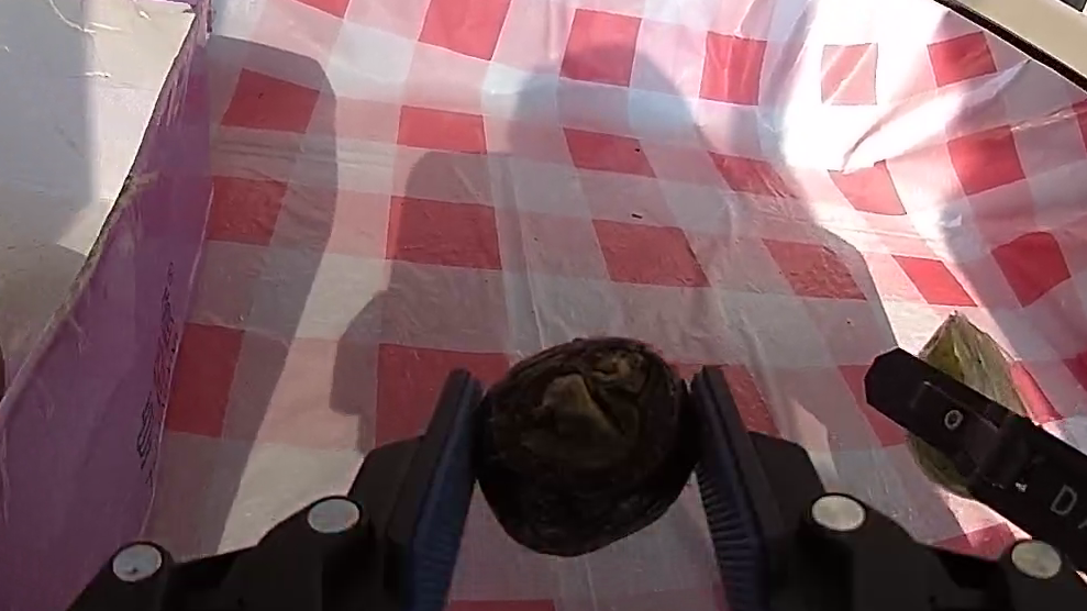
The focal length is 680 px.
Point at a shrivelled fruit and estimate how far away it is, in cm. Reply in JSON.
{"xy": [583, 458], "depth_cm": 9.8}
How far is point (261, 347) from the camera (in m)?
0.248
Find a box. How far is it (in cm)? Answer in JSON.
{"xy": [40, 170], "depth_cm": 26.2}
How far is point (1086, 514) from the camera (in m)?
0.098
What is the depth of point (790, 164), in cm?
54.1
